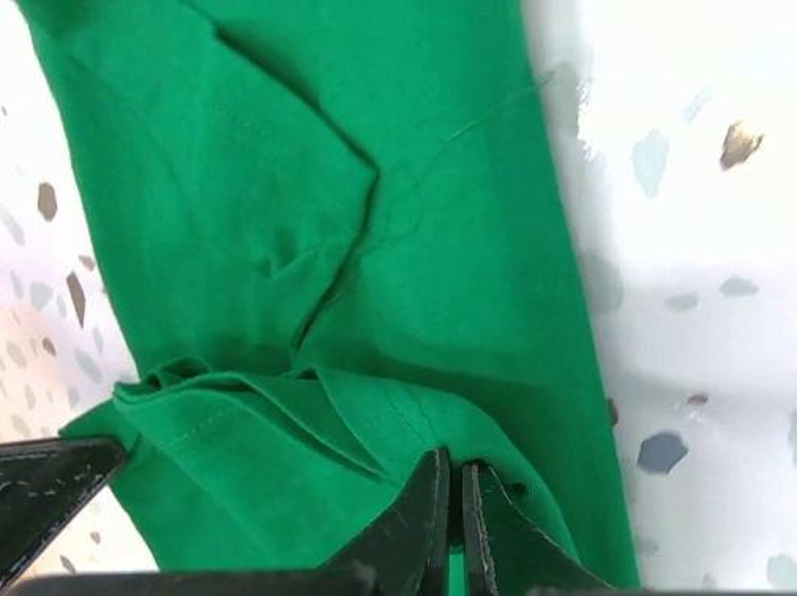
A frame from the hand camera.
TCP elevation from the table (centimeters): 5.6
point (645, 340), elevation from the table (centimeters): 0.0
